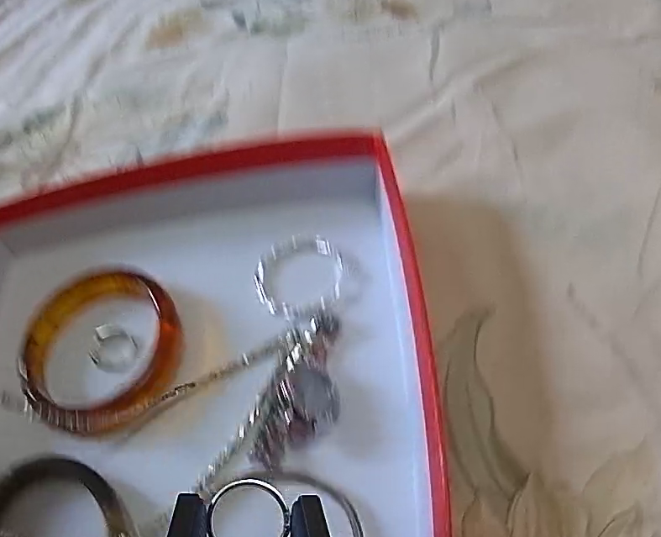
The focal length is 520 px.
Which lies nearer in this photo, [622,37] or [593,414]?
[593,414]

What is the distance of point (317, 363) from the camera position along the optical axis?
0.19 meters

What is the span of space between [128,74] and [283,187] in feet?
0.79

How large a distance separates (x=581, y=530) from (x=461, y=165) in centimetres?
16.9

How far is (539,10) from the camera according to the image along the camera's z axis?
38.3 centimetres

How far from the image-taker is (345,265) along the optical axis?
0.720ft

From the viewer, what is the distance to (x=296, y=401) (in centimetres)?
18.2

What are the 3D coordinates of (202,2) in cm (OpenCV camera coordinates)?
(-11.8, -28.5, 48.3)

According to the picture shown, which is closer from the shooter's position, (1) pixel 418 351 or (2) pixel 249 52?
(1) pixel 418 351

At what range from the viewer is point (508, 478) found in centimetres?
15.5

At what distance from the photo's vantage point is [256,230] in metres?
0.24

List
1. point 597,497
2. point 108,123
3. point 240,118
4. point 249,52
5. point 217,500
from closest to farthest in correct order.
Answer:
point 597,497 → point 217,500 → point 240,118 → point 108,123 → point 249,52

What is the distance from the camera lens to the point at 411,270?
17.6 cm

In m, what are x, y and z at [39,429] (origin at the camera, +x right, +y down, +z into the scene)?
(-0.121, 0.064, 0.184)

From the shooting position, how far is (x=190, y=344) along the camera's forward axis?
205 mm

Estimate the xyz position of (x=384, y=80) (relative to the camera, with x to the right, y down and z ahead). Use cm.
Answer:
(3.5, -11.5, 30.1)

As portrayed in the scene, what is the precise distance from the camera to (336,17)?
0.40 metres

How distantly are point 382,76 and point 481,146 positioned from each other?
8.8cm

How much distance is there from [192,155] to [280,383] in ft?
0.35

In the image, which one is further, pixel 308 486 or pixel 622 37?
pixel 622 37

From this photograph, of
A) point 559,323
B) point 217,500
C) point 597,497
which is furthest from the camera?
point 559,323

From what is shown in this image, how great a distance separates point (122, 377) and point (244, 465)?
2.62 inches

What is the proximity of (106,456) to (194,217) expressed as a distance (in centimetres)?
11.9
